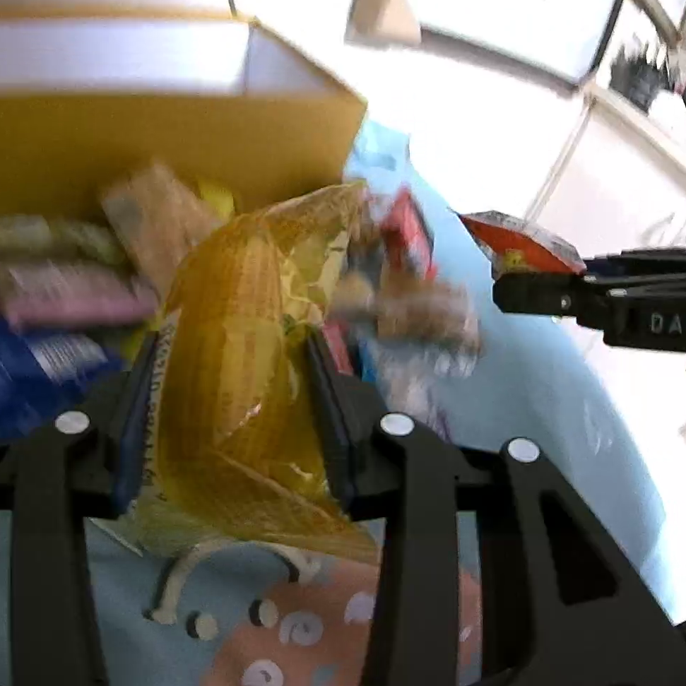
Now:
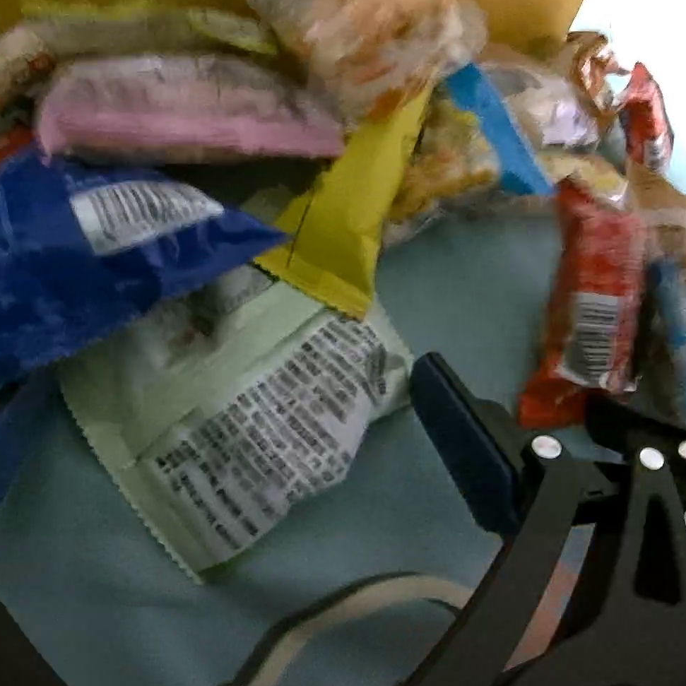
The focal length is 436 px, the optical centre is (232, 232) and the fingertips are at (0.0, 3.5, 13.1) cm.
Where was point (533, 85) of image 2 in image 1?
[293, 247]
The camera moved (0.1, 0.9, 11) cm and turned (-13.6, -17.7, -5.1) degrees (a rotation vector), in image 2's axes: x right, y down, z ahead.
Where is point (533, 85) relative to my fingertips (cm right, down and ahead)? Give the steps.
In image 1: (293, 247)
Lens distortion: too large to triangulate
Estimated depth: about 13.7 cm
Right of the camera: about 12.1 cm
Down from the camera: about -5.9 cm
Offset = (right, down, depth) - fingertips = (12.1, -5.9, 13.7) - (0.0, 3.5, 13.1) = (12.1, -9.4, 0.6) cm
Would the fingertips close on that exact spot? no
